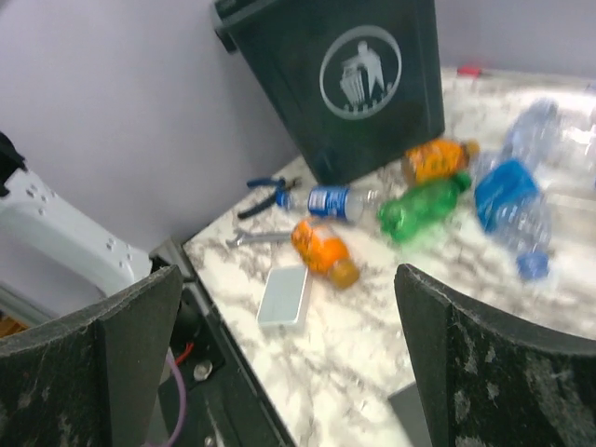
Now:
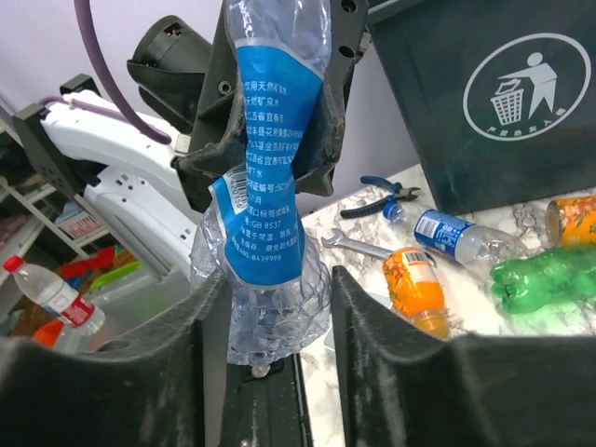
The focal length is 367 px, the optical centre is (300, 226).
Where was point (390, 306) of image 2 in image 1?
[307, 271]
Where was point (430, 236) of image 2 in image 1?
[322, 207]
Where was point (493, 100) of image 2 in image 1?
[341, 82]
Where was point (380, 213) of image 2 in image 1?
[274, 205]
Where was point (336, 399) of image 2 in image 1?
[284, 364]
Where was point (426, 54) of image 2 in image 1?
[283, 52]
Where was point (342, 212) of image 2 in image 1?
[239, 215]
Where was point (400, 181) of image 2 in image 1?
[284, 175]
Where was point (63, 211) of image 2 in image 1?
out of view
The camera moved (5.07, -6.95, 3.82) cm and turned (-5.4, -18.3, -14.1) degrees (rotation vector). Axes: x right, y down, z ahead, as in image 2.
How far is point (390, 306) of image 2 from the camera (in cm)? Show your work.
In image 1: (307, 271)
Lens distortion: small
Without the rotation = (307, 271) rotated by (5.4, 18.3, 14.1) degrees = (420, 253)
Disparity in y = 253 - 306 = -53 px
Pixels from centre = 253 - 226 = 27 px
Depth = (focal length * move down - pixels from centre * move ahead) / disparity = (367 * (-6.95) - 27 * 3.82) / (-53) = (-2550.65 - 103.14) / (-53) = -2653.79 / (-53) = 50.1 cm
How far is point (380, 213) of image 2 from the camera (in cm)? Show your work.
In image 1: (274, 205)
Lens distortion: small
Without the rotation = (274, 205) rotated by (5.4, 18.3, 14.1) degrees = (403, 178)
Disparity in y = 178 - 213 = -35 px
Pixels from centre = 178 - 226 = -48 px
Depth = (focal length * move down - pixels from centre * move ahead) / disparity = (367 * (-6.95) - (-48) * 3.82) / (-35) = (-2550.65 - (-183.36)) / (-35) = -2367.29 / (-35) = 67.6 cm
